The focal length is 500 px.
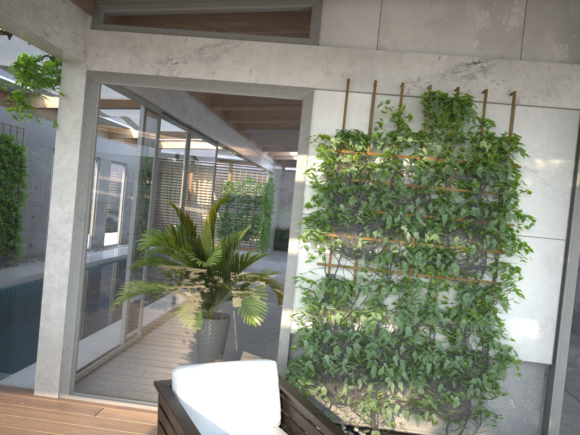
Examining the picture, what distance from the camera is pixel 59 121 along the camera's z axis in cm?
403

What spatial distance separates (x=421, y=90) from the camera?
3778mm

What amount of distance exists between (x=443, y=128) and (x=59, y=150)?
3.00m

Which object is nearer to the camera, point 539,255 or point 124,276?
point 539,255

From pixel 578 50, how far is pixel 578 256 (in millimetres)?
1519

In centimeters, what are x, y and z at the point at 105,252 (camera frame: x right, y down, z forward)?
(-149, 28, 407)

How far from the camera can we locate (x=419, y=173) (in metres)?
3.57

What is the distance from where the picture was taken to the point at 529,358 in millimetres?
3781

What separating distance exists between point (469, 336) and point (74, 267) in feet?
10.3

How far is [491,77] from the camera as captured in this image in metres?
3.73

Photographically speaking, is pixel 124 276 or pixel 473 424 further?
pixel 124 276

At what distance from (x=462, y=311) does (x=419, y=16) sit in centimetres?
221

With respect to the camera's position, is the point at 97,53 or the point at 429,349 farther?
the point at 97,53

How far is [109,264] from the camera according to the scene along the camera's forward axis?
13.3ft

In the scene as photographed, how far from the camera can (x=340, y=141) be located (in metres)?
3.74

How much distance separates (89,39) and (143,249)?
172 cm

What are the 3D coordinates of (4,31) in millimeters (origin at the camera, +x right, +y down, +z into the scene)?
(-1970, -1285, 3469)

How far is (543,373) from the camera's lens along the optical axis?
12.6 ft

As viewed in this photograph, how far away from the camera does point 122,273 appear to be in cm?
406

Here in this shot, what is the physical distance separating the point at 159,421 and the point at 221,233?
1.55 meters

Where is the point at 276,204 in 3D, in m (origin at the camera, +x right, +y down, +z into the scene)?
(-0.10, -0.10, 3.94)
